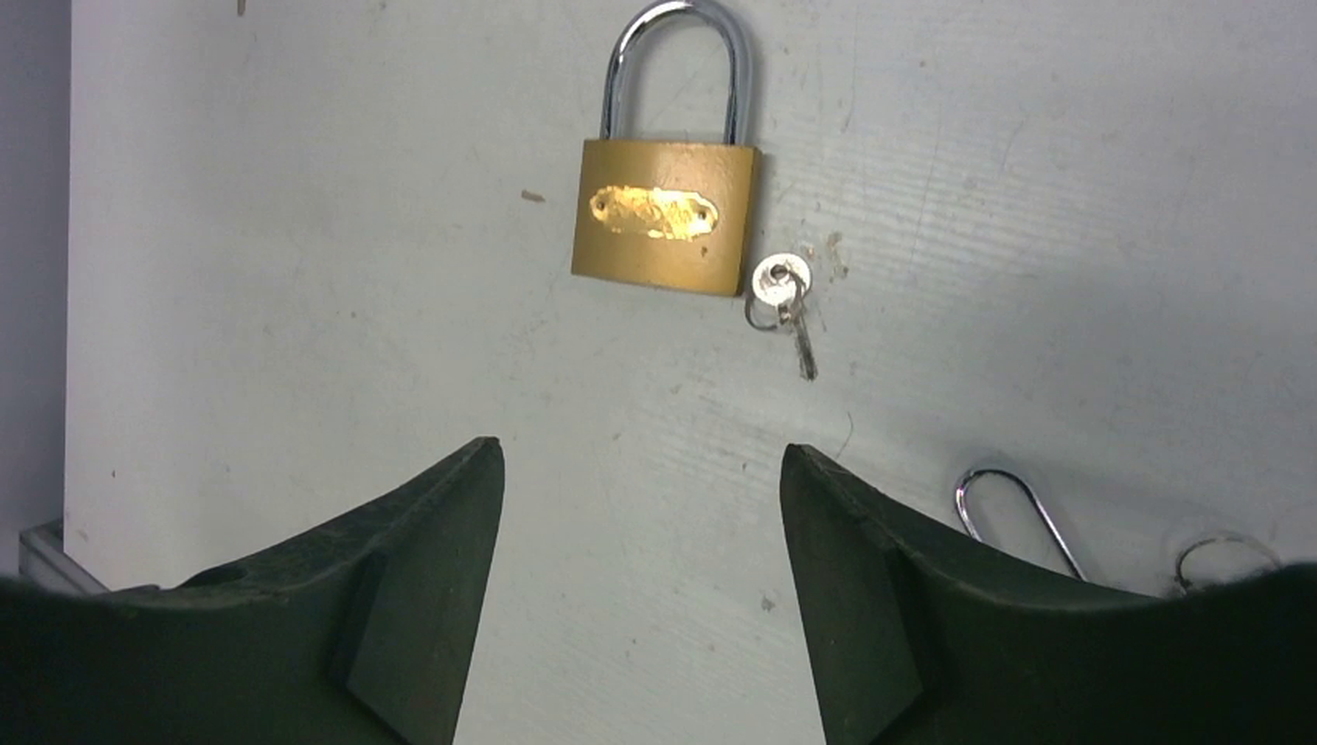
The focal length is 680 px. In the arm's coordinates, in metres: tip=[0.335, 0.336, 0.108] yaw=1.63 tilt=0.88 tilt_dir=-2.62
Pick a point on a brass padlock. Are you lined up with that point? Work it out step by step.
Brass padlock: at (665, 197)
Where the gripper would land, going straight down: (779, 396)
Error right in the image ≈ -0.036 m
Error up in the image ≈ 0.068 m
Image right, in the arm's axes = (cos(yaw), sin(yaw)) = (cos(1.63), sin(1.63)) = (-0.059, 0.998)
Image up, in the arm's axes = (-sin(yaw), cos(yaw)) = (-0.998, -0.059)
Move = error right × image right + error up × image up = -0.036 × (-0.059, 0.998) + 0.068 × (-0.998, -0.059) = (-0.066, -0.040) m
New position = tip + move = (0.335, 0.336) + (-0.066, -0.040) = (0.269, 0.296) m
Length of the move = √((-0.066)² + (-0.040)²) = 0.077 m
Lined up (within 0.02 m)? 0.077 ≥ 0.02, so no
